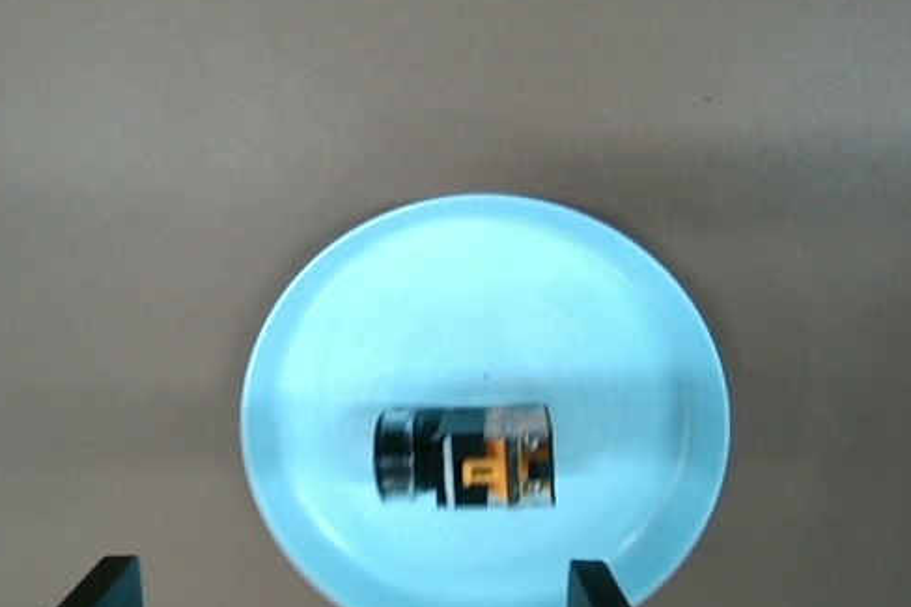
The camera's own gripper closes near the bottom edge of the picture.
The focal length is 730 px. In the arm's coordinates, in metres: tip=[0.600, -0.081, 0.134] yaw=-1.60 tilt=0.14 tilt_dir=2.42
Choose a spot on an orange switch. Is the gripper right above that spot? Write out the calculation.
Orange switch: pixel (467, 454)
Where the gripper would land: (397, 437)
Offset right in the image: about 0.026 m
Offset up in the image: about -0.004 m
Image right, in the arm's axes = (cos(yaw), sin(yaw)) = (cos(-1.60), sin(-1.60)) = (-0.029, -1.000)
Image up, in the arm's axes = (-sin(yaw), cos(yaw)) = (1.000, -0.029)
Move = offset right * image right + offset up * image up = 0.026 * (-0.029, -1.000) + (-0.004) * (1.000, -0.029) = (-0.005, -0.026) m
Goal = tip + move = (0.600, -0.081) + (-0.005, -0.026) = (0.595, -0.107) m
Distance to move = sqrt((-0.005)^2 + (-0.026)^2) = 0.026 m
Lined up (within 0.02 m)? 0.026 >= 0.02, so no
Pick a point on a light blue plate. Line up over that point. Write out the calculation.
Light blue plate: pixel (488, 290)
Where the gripper would land: (397, 437)
Offset right in the image: about 0.034 m
Offset up in the image: about 0.051 m
Image right, in the arm's axes = (cos(yaw), sin(yaw)) = (cos(-1.60), sin(-1.60)) = (-0.029, -1.000)
Image up, in the arm's axes = (-sin(yaw), cos(yaw)) = (1.000, -0.029)
Move = offset right * image right + offset up * image up = 0.034 * (-0.029, -1.000) + 0.051 * (1.000, -0.029) = (0.050, -0.035) m
Goal = tip + move = (0.600, -0.081) + (0.050, -0.035) = (0.650, -0.116) m
Distance to move = sqrt(0.050^2 + (-0.035)^2) = 0.061 m
Lined up before moving (within 0.02 m)? 0.061 >= 0.02, so no
